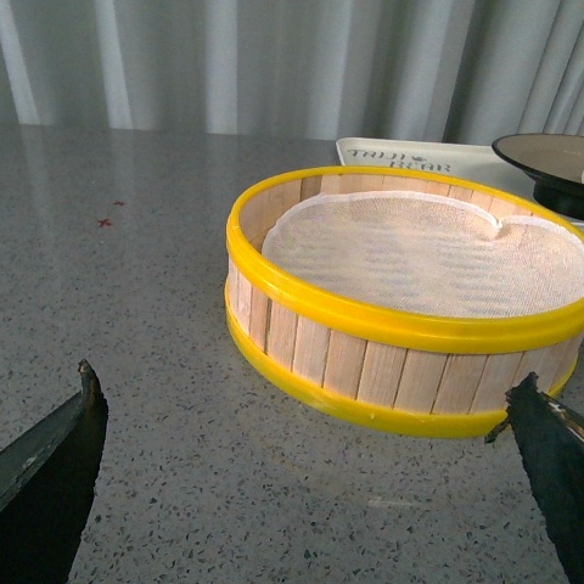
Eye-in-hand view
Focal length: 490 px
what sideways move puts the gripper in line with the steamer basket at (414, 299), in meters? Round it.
0.08 m right.

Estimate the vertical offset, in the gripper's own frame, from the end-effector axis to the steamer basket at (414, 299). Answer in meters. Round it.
0.08 m down.

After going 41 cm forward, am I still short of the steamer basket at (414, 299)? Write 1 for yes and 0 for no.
0

